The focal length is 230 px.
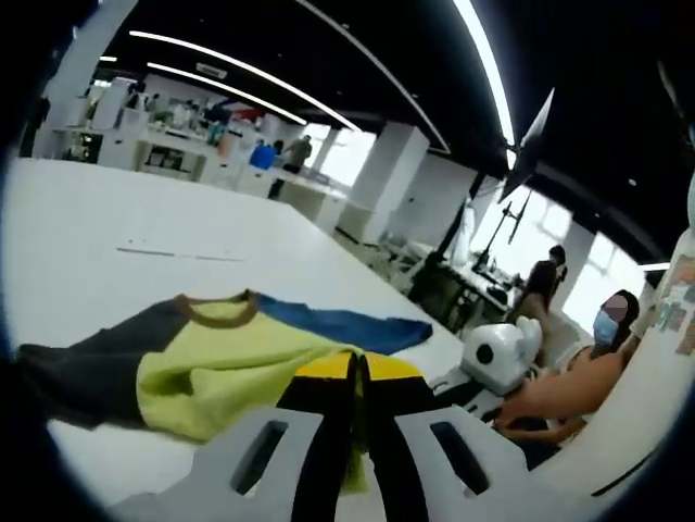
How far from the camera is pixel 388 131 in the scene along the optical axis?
4140 mm

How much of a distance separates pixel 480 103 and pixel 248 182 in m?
3.076

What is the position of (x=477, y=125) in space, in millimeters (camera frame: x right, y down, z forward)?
(1902, -2065, 2872)

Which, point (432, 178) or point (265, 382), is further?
point (432, 178)

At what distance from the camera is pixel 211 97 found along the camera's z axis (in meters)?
3.863

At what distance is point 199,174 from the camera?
6.013 ft

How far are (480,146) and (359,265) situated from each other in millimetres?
4044

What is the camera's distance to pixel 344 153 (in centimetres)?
522.6

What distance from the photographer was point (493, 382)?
0.185m

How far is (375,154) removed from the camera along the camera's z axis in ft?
14.138

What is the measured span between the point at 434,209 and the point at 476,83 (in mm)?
2800

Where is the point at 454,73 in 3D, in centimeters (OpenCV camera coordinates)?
(117.8, -221.3, 195.5)

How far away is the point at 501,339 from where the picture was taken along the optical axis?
19.1 cm

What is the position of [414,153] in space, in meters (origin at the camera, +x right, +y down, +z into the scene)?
(1.128, -2.021, 4.168)

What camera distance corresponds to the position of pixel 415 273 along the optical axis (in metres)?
2.168

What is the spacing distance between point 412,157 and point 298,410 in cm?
469.3

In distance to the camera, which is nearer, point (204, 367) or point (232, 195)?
point (204, 367)

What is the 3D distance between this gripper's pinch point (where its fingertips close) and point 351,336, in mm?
284

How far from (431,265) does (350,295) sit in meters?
0.419

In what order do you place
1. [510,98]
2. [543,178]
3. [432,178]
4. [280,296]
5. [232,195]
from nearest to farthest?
[280,296]
[232,195]
[510,98]
[543,178]
[432,178]

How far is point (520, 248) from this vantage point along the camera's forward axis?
3414mm

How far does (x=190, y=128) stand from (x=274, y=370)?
6232mm

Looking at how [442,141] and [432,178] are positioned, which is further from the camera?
[432,178]

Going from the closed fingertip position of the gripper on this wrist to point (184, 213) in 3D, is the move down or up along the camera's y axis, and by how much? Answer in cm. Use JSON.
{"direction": "up", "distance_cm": 16.6}

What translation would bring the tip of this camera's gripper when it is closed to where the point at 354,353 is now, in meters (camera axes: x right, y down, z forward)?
(0.001, 0.001, -0.012)

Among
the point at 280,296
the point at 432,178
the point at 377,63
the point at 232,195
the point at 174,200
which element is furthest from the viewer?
the point at 432,178

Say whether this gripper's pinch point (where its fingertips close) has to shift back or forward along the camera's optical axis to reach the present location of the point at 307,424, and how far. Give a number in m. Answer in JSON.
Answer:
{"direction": "back", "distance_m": 0.070}
